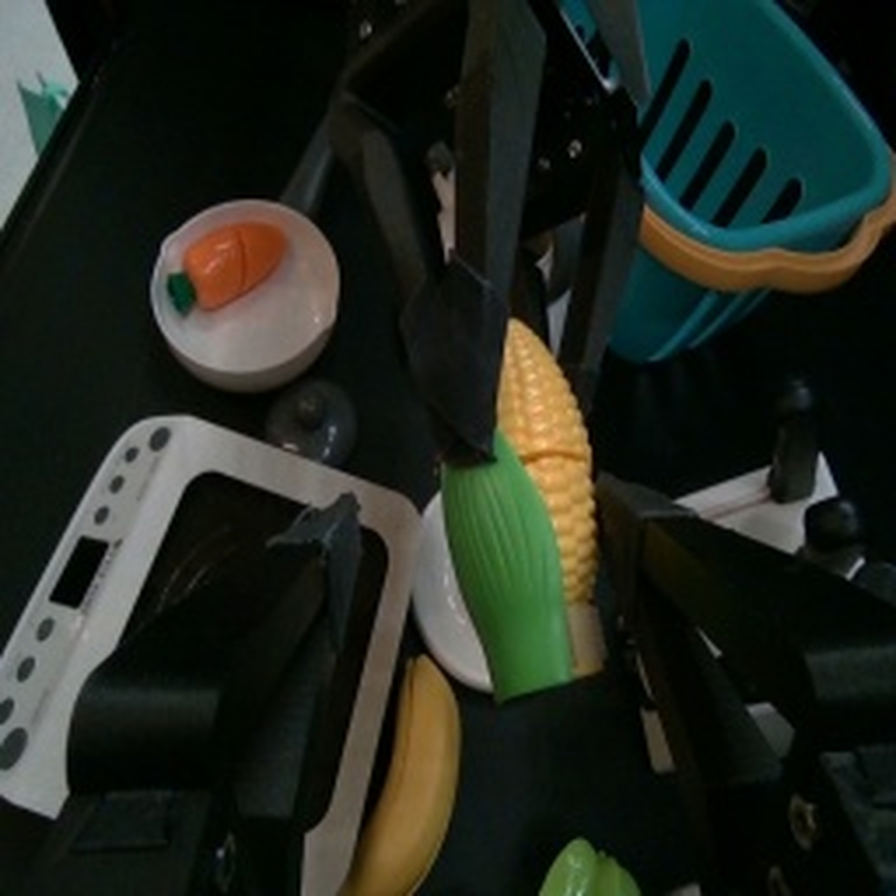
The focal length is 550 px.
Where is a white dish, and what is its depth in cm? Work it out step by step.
Position in the image: (264, 341)
Edges: (152, 295), (337, 295)
Size in pixels = 337 − 152 = 185 px
Real size ≈ 11.2 cm
Depth = focal length × real size / size in pixels = 550 × 11.2 / 185 = 33.3 cm
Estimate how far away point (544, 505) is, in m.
0.128
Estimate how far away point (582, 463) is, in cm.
13.8
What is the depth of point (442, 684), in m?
0.271
